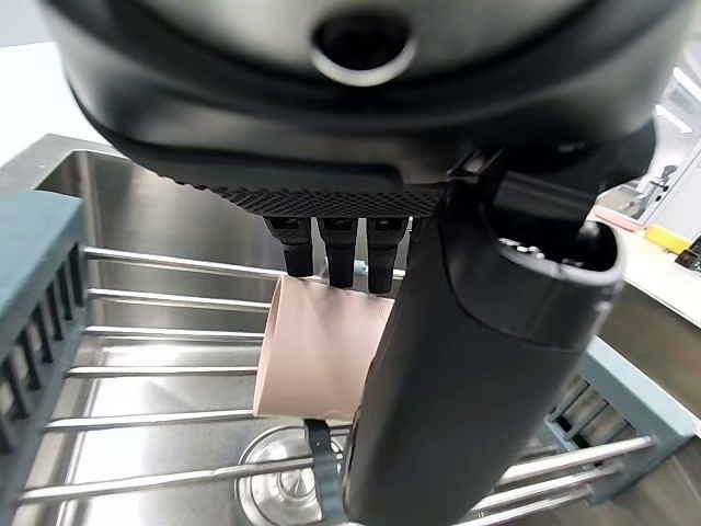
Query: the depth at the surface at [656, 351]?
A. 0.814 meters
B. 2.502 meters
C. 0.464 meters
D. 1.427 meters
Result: C
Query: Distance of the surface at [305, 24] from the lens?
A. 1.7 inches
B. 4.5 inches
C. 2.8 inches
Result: A
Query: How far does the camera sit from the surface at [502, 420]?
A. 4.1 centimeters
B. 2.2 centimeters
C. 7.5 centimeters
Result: C
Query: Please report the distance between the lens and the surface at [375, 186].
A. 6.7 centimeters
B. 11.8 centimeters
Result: A
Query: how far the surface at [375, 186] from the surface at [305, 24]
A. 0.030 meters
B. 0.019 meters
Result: A
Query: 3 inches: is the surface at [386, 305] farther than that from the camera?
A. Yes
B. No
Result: A
